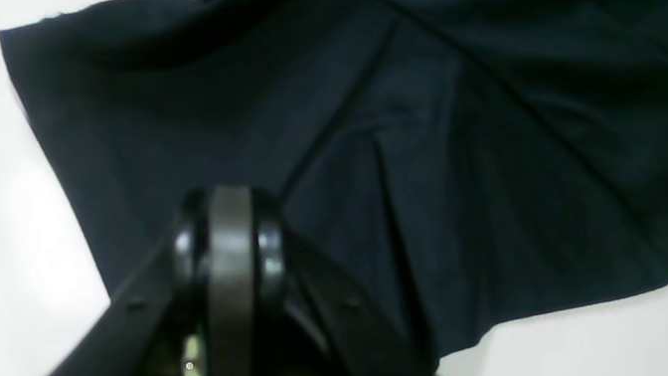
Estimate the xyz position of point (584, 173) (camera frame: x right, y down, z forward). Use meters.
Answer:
(0.120, -0.006, 0.297)

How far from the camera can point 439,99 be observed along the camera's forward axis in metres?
0.262

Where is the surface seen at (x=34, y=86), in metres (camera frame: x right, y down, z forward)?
(-0.112, -0.039, 0.192)

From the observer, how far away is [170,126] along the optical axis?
0.211 m

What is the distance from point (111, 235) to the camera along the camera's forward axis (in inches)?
7.51

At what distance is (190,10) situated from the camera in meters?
0.214

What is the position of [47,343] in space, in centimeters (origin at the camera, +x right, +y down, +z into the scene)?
(-10.3, 5.6, 17.8)

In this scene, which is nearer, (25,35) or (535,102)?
(25,35)

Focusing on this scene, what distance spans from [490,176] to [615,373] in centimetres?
12.2

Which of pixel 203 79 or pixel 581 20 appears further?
pixel 581 20

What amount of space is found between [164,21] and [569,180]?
20.6cm

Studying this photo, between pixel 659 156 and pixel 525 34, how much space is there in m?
0.097

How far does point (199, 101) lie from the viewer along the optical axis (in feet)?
0.715

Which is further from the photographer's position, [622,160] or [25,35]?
[622,160]

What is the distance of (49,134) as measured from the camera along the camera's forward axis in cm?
19.1

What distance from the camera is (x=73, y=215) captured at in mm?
192

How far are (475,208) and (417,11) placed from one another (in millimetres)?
93

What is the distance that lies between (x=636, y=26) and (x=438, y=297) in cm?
19.5

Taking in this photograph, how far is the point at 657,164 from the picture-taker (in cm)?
31.2

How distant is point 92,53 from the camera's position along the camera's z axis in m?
0.200

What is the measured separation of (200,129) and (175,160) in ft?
0.055
